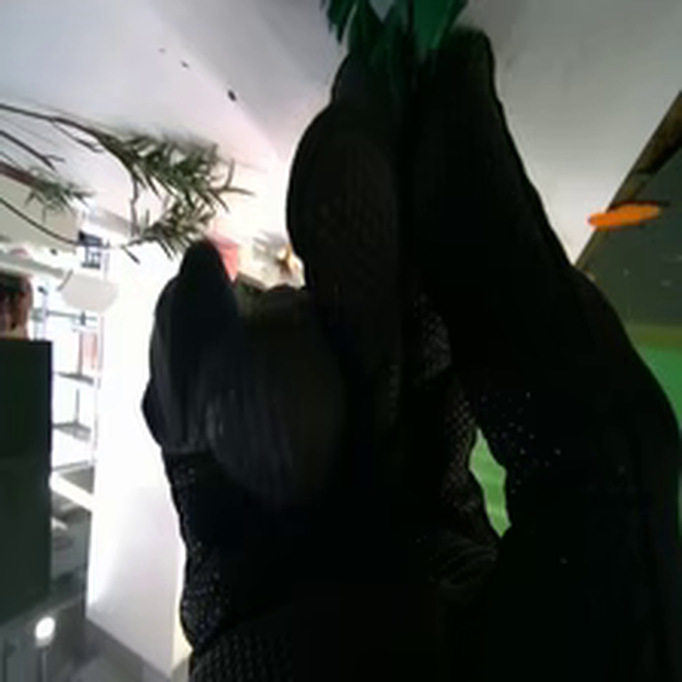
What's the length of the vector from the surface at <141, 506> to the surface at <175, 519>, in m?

0.4 metres

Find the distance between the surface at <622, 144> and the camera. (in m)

0.1 metres

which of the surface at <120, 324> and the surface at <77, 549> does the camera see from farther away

the surface at <77, 549>

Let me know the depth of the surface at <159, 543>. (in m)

2.9 metres

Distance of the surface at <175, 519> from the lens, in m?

2.9 metres

